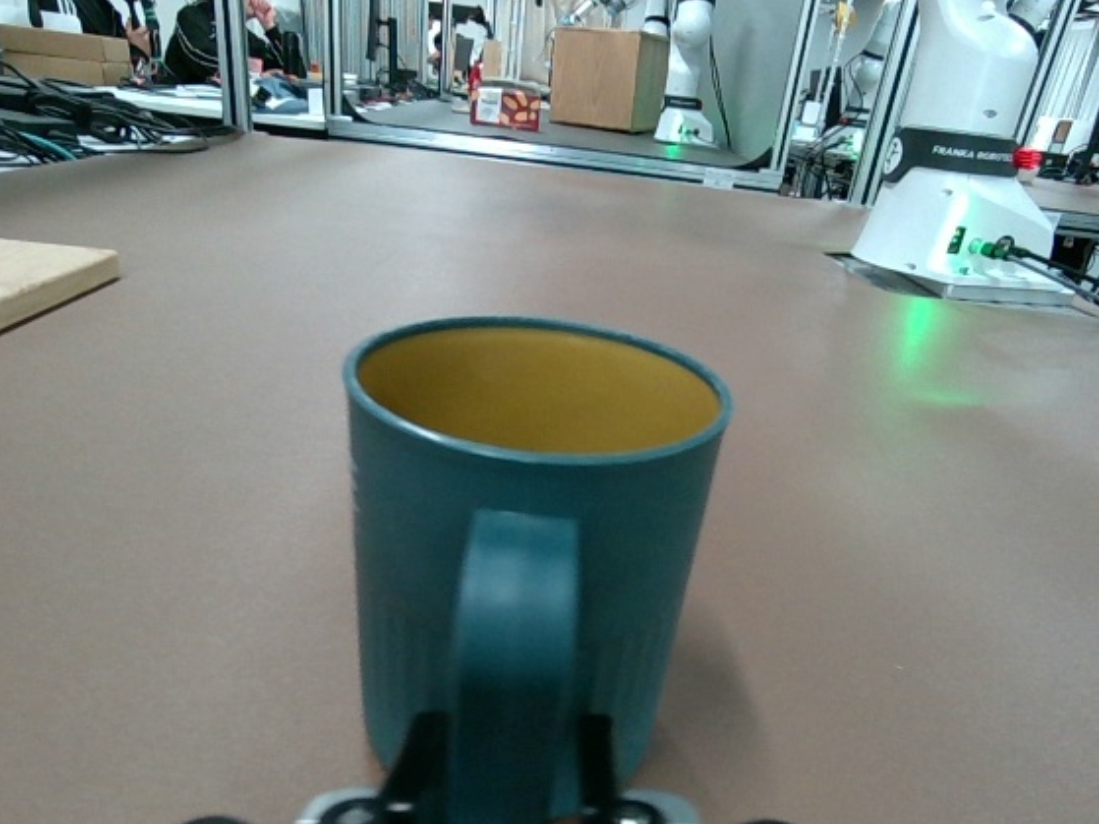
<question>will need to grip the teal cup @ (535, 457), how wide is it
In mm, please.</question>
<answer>67 mm.</answer>
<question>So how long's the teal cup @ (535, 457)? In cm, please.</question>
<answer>12 cm.</answer>
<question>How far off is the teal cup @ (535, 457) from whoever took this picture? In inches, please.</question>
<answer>5 in.</answer>
